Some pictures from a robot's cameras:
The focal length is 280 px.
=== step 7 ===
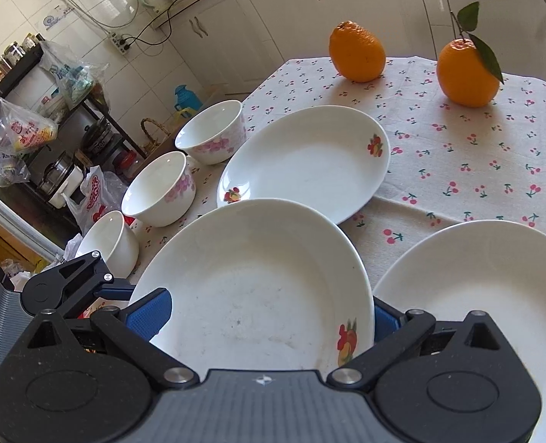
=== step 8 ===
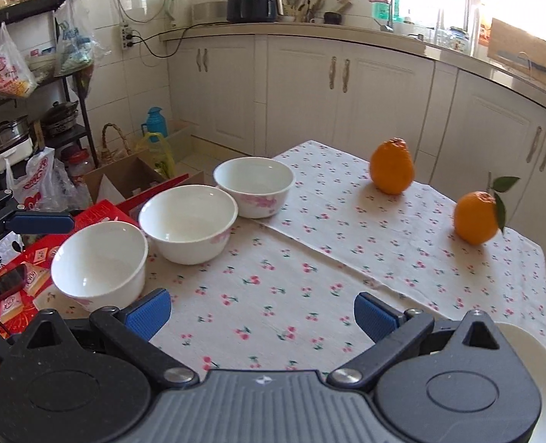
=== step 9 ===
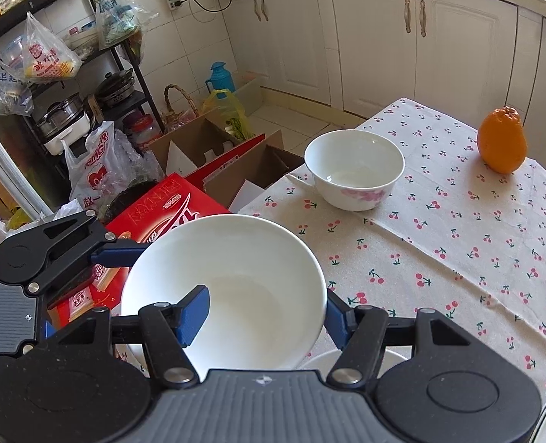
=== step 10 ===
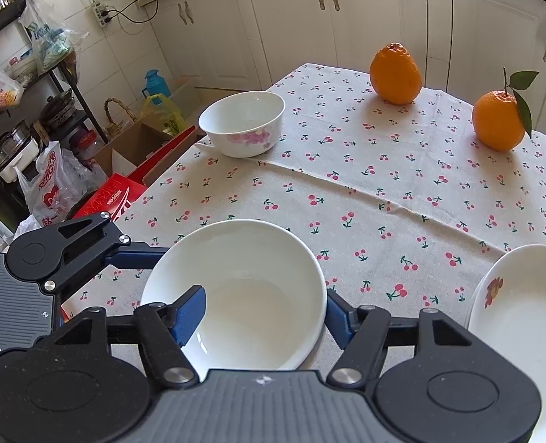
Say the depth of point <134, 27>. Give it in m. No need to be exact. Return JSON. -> {"estimate_m": 1.30}
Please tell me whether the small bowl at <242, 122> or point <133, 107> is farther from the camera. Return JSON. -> {"estimate": "point <133, 107>"}
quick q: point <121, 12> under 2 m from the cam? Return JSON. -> {"estimate": true}
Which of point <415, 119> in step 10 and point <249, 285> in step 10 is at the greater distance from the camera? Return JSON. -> {"estimate": "point <415, 119> in step 10"}
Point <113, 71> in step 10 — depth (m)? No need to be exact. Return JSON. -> {"estimate_m": 1.36}
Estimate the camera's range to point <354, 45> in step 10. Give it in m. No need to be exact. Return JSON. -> {"estimate_m": 0.92}
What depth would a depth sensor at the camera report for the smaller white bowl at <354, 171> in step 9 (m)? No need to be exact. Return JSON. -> {"estimate_m": 0.34}
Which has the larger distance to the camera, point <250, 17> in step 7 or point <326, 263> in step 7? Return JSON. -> {"estimate": "point <250, 17> in step 7"}
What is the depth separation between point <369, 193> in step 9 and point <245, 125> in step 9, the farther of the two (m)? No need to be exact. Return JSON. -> {"estimate_m": 0.94}
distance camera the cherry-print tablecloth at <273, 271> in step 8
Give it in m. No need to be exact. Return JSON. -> {"estimate_m": 0.32}
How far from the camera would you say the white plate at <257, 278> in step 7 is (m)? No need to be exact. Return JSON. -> {"estimate_m": 0.17}
